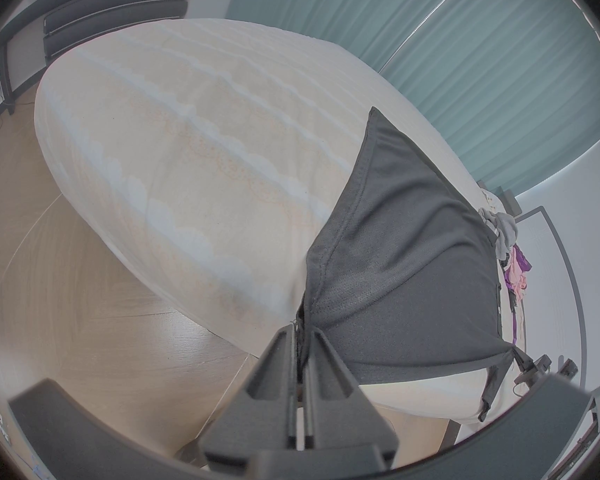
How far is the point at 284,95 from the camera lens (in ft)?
0.618

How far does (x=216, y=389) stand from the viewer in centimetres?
36.1

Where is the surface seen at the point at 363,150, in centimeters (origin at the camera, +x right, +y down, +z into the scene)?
(8.3, -11.6, 21.3)

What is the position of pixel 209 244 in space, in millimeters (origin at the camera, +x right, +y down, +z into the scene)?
(-52, 3, 99)

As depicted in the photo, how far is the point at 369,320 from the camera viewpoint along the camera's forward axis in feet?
0.428

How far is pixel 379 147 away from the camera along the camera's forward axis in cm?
23.4

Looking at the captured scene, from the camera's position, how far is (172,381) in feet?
1.048

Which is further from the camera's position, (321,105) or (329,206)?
(321,105)

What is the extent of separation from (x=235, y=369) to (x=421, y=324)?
1.505ft

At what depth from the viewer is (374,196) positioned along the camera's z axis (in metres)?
0.175

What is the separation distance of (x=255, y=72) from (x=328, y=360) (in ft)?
1.009

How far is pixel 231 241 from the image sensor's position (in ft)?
0.342

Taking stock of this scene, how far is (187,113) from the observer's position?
0.381 feet

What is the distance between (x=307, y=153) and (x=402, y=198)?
0.128 m

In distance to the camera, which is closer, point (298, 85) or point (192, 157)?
point (192, 157)

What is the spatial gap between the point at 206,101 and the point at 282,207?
0.128 m

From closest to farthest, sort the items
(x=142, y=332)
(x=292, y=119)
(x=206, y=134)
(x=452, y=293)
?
(x=206, y=134) → (x=292, y=119) → (x=452, y=293) → (x=142, y=332)

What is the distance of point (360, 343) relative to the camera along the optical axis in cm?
12.2

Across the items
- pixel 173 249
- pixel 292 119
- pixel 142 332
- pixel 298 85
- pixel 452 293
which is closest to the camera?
pixel 173 249

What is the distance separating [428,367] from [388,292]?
0.114 meters

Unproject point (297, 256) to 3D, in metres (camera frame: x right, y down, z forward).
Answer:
(-0.002, 0.011, 0.119)

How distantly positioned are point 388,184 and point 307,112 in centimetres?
13.1

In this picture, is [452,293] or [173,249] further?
[452,293]
